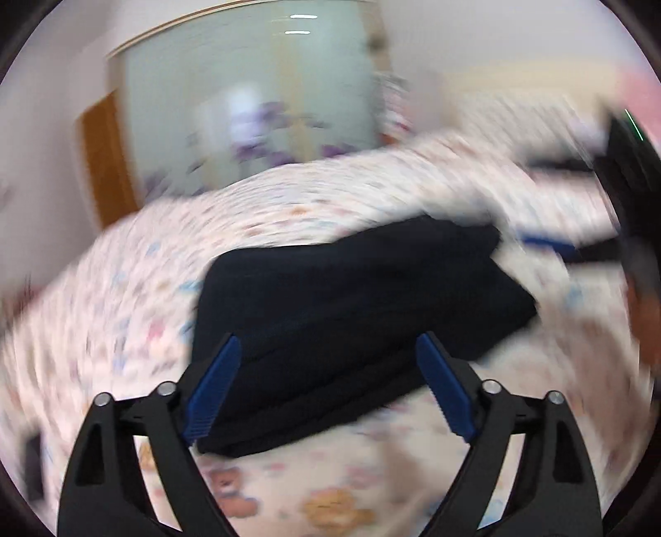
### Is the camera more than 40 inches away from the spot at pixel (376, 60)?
Yes.

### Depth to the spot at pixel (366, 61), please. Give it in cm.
172.5 centimetres.

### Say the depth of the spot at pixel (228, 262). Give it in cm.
31.4 centimetres.

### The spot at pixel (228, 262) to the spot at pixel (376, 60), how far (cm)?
246.5 centimetres.

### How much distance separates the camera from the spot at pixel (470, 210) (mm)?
452 millimetres.

